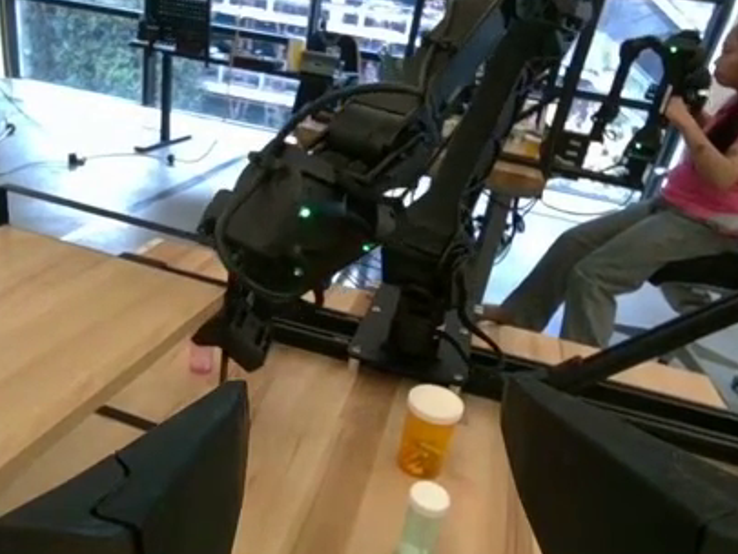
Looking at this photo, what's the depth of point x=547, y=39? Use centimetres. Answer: About 56.9 centimeters.
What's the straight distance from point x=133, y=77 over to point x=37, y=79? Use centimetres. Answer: About 83.5 centimeters.
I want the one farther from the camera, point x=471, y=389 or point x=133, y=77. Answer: Point x=133, y=77.
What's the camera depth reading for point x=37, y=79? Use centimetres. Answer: About 455.7 centimeters.
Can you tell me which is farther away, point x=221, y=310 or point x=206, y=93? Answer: Point x=206, y=93.
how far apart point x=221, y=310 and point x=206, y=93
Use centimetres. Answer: About 443.8 centimeters.
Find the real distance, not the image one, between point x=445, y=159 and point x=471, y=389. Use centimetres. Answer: About 23.7 centimeters.
